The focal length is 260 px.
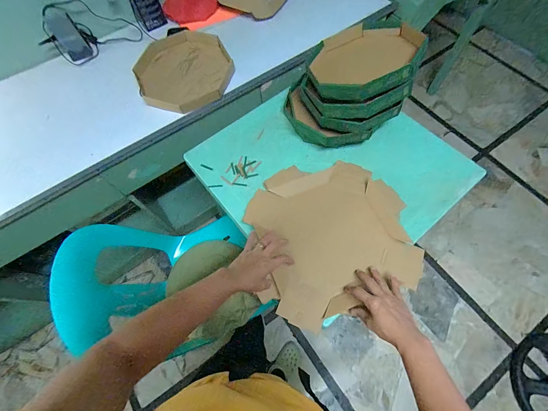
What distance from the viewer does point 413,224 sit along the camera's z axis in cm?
65.3

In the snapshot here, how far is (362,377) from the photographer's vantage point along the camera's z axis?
3.615ft

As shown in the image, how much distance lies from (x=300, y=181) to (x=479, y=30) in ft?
7.914

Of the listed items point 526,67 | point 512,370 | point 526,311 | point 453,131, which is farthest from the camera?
point 526,67

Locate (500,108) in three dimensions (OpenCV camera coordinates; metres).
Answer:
(1.412, -0.604, 1.639)

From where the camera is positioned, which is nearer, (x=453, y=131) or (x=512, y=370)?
(x=512, y=370)

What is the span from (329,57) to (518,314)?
1387 mm

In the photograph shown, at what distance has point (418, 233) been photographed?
0.639 meters

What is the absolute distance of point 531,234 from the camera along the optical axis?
1.332 metres

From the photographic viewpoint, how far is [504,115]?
5.290 ft

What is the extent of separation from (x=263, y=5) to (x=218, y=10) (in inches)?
7.91

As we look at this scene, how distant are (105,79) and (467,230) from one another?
5.904ft

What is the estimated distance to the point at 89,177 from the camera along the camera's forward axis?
74.7 cm

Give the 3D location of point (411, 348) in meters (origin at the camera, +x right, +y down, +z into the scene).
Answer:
(0.219, 0.227, 0.420)

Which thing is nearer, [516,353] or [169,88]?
[169,88]

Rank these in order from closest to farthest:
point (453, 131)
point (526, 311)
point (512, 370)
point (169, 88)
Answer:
point (169, 88), point (512, 370), point (526, 311), point (453, 131)

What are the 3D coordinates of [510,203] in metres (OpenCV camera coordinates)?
(1.252, -0.010, 1.395)

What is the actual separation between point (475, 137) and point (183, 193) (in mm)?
1708

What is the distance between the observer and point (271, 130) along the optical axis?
784mm

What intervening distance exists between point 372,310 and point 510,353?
1104mm

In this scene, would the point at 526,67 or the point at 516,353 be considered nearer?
the point at 516,353

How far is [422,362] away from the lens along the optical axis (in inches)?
15.78

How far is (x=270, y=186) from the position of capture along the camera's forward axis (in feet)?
2.249
